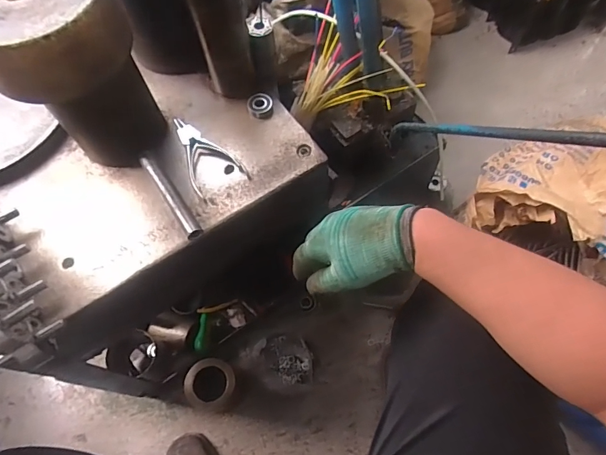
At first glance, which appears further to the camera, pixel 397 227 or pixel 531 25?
pixel 531 25

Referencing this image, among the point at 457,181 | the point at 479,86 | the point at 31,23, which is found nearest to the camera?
the point at 31,23

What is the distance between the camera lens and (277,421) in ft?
2.776

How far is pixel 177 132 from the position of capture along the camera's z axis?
59.2 centimetres

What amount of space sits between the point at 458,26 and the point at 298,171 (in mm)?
1054

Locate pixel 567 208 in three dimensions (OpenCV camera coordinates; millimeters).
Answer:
(489, -35, 745)

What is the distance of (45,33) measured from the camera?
0.383m

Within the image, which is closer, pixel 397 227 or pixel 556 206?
pixel 397 227

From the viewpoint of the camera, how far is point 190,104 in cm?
63.2

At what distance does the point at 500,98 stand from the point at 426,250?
38.23 inches

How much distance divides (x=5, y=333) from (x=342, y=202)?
51.2 centimetres

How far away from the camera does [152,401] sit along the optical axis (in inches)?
34.29

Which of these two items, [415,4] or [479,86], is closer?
[415,4]

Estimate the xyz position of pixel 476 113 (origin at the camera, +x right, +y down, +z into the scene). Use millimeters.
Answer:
(499, -325, 1189)

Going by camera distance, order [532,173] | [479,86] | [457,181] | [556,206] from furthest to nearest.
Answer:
[479,86], [457,181], [532,173], [556,206]

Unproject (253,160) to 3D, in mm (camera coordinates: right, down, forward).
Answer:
(-67, -90, 585)

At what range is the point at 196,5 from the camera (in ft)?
1.677

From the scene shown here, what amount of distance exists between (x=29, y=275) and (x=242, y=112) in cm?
34.4

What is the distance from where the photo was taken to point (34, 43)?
385 mm

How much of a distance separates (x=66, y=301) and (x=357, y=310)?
0.586 metres

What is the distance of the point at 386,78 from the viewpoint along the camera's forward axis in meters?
0.735

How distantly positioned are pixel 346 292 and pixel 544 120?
2.513ft

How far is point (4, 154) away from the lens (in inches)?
22.84
